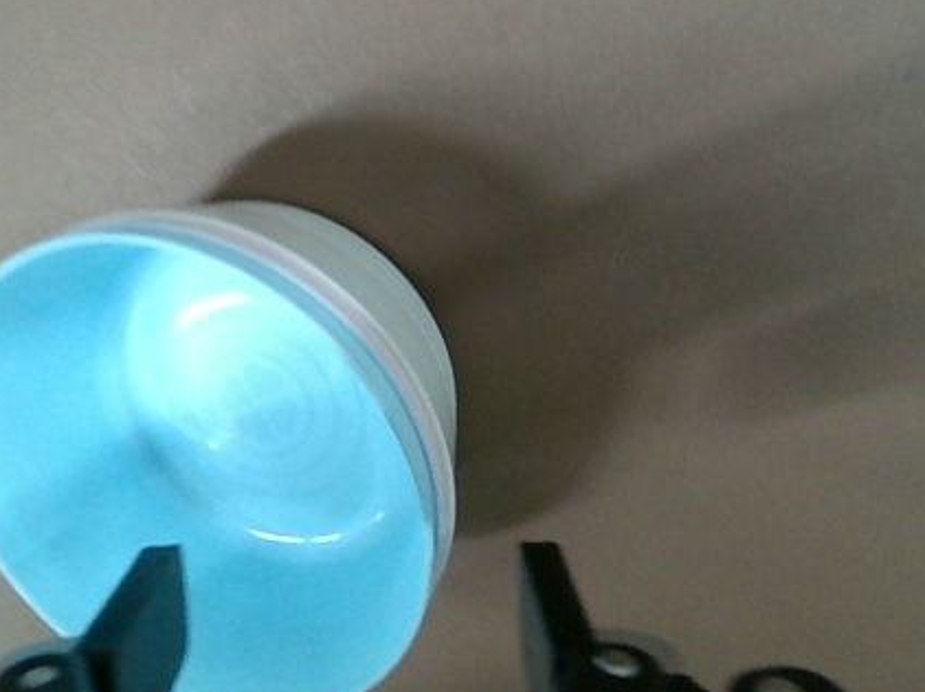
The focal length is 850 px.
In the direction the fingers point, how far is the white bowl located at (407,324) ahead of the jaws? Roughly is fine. 3cm
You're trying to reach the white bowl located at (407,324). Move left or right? right
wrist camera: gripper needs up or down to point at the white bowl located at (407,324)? up
